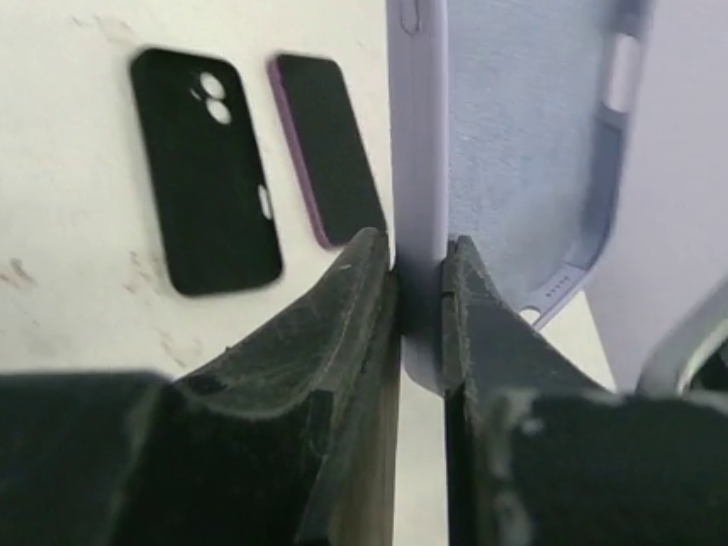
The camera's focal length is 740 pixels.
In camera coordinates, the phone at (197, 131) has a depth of 45cm.
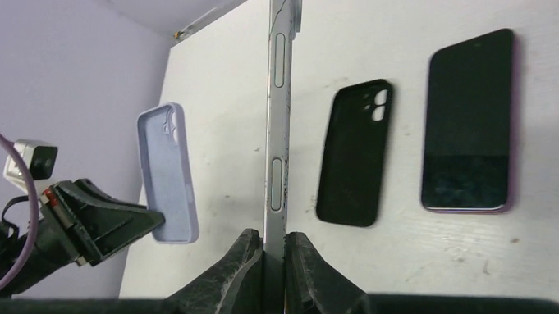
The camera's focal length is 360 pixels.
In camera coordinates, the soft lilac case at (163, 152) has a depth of 40cm.
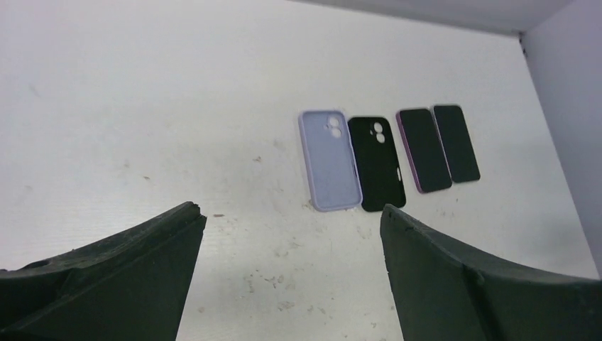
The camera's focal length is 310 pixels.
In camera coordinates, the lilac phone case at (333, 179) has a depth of 45cm.
